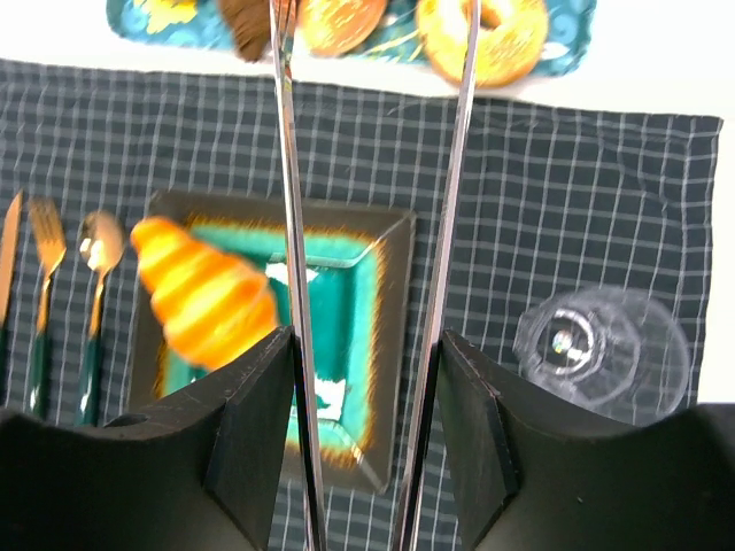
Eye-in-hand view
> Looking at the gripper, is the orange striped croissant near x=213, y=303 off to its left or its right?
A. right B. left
B.
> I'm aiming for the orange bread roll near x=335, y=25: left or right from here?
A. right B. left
B.
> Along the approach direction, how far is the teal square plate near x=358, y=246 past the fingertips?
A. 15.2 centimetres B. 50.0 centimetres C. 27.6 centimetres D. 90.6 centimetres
A.
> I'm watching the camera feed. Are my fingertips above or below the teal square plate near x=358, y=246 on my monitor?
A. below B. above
A.
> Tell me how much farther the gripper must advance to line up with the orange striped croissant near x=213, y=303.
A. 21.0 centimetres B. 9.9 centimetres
B.
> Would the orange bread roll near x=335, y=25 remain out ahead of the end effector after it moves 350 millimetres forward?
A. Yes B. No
B.
